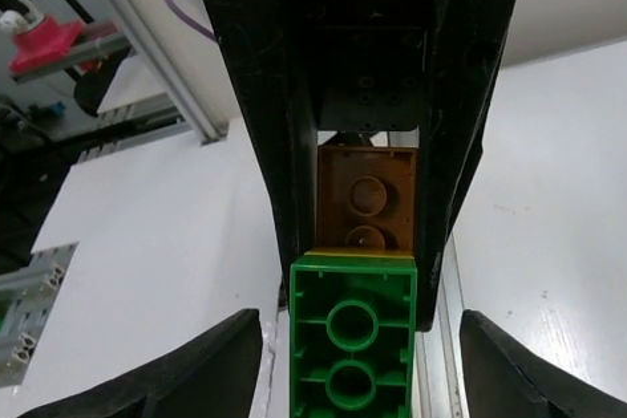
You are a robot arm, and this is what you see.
Query: What about the green brick at <351, 309>, within 30 millimetres of the jaw tips? Return JSON.
Result: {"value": true}
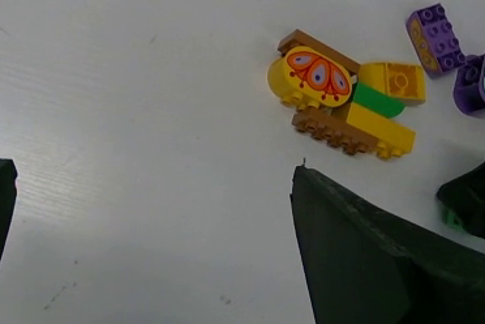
Query: What about the purple brick at <436, 42>, within 1000 millimetres of the jaw tips? Return JSON.
Result: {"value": true}
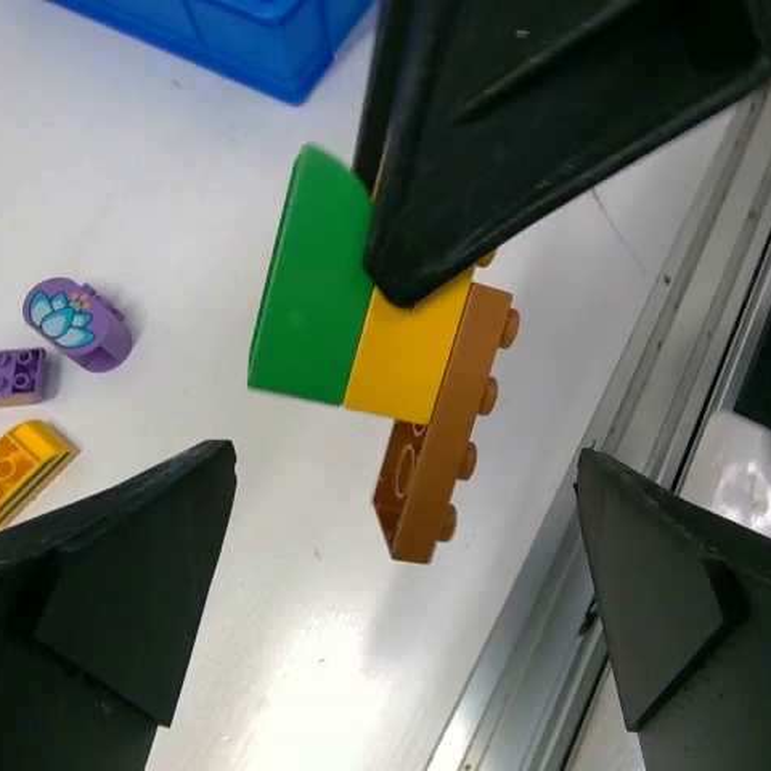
Query: What about the green brick at <318, 285>, within 70 millimetres of the jaw tips? Return JSON.
Result: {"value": true}
